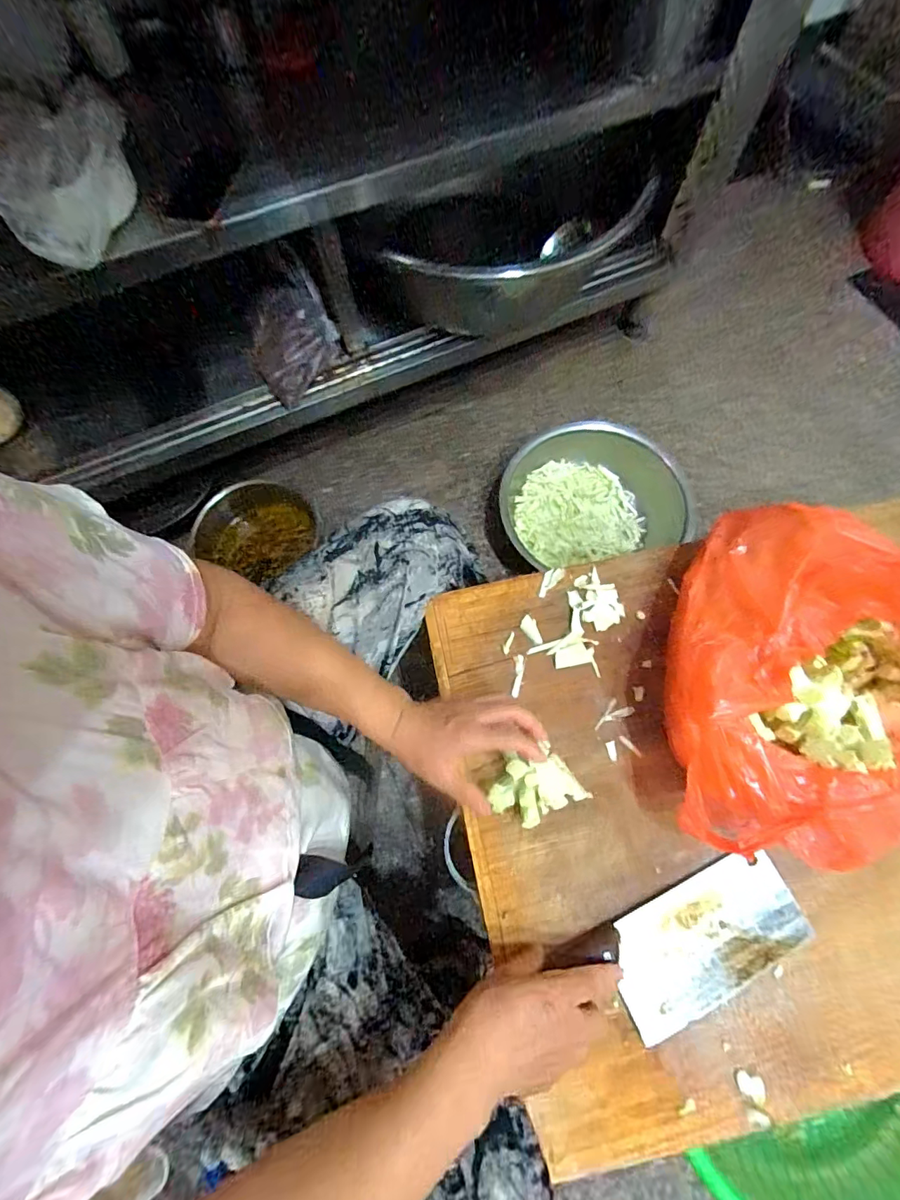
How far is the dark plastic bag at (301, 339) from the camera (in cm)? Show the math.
Edge pixels: (264, 289), (310, 388)
Real span ≈ 19.2 cm
Apparent span = sqrt((310 - 264)^2 + (388 - 289)^2) = 109 px
Focal length ≈ 460 px
Depth = focal length * real span / apparent span = 460 * 19.2 / 109 = 81.0 cm
